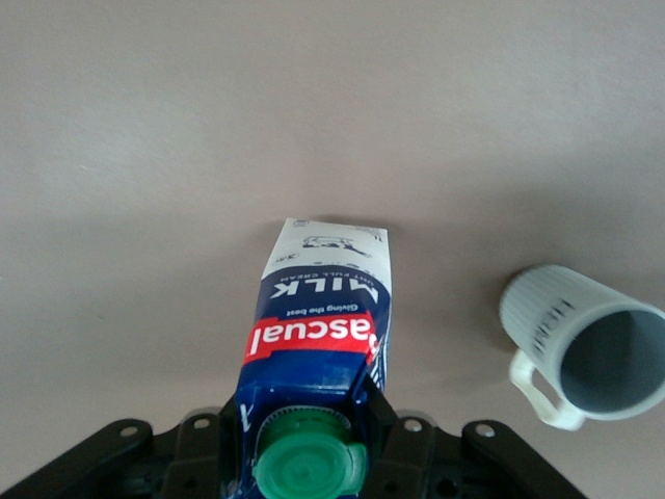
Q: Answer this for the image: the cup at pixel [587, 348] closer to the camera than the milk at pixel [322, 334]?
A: nope
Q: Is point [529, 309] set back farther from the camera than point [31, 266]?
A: nope
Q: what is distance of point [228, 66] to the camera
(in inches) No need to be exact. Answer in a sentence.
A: Point [228, 66] lies at roughly 12 in from the camera.
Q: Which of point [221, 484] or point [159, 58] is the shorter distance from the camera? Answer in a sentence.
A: Between point [221, 484] and point [159, 58], the lens is nearest to point [221, 484].
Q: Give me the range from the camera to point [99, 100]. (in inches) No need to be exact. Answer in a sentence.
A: The distance between the camera and point [99, 100] comes out to 12 in.
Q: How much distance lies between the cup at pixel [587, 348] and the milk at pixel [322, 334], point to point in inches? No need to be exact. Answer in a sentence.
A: Measured point to point, the cup at pixel [587, 348] and the milk at pixel [322, 334] are 11 in apart.
